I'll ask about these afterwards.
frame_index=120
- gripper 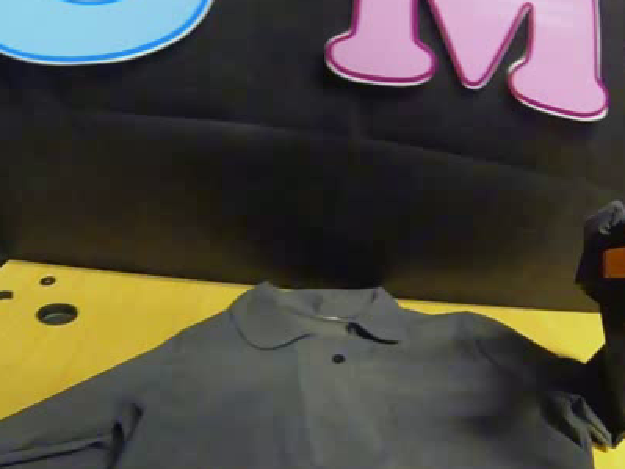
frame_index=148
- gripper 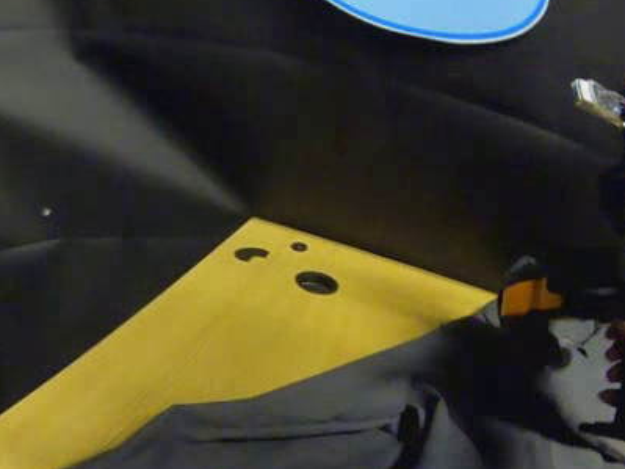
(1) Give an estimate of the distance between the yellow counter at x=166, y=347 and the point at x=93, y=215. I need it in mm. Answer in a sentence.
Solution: The vector from the yellow counter at x=166, y=347 to the point at x=93, y=215 has a length of 339 mm.
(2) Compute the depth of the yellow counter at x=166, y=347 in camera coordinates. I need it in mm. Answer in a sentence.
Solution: From where the picture was taken, the yellow counter at x=166, y=347 is about 452 mm away.
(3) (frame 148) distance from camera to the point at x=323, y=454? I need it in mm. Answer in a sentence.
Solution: The camera's distance to the point at x=323, y=454 comes out to 350 mm.
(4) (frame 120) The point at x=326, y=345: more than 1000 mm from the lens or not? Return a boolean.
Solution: false
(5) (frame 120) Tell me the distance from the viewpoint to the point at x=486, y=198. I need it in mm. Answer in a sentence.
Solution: Relative to the camera, the point at x=486, y=198 sits at a depth of 605 mm.
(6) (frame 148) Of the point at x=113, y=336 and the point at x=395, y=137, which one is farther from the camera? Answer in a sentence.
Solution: For the point at x=395, y=137 versus the point at x=113, y=336, the deeper object is the point at x=395, y=137.
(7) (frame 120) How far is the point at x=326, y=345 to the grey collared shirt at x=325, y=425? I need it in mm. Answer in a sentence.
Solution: The vector from the point at x=326, y=345 to the grey collared shirt at x=325, y=425 has a length of 151 mm.
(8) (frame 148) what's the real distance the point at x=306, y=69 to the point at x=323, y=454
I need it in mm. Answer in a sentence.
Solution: The actual distance between the point at x=306, y=69 and the point at x=323, y=454 is close to 463 mm.
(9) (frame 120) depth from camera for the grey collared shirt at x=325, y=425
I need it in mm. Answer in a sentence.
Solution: The depth of the grey collared shirt at x=325, y=425 is 412 mm.
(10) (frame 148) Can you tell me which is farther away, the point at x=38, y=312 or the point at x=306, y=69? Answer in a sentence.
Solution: Of the point at x=38, y=312 and the point at x=306, y=69, the more remote from the camera is the point at x=38, y=312.
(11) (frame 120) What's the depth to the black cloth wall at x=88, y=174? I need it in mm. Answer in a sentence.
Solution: The distance from the camera to the black cloth wall at x=88, y=174 is 556 mm.
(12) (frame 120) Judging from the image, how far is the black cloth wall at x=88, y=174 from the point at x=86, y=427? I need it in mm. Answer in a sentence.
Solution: Measured point to point, the black cloth wall at x=88, y=174 and the point at x=86, y=427 are 346 mm apart.
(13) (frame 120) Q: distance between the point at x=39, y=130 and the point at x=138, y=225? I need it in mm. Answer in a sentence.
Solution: Going straight from the point at x=39, y=130 to the point at x=138, y=225 covers 186 mm.
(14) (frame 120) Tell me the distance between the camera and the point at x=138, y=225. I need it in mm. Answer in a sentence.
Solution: The camera depth at the point at x=138, y=225 is 613 mm.
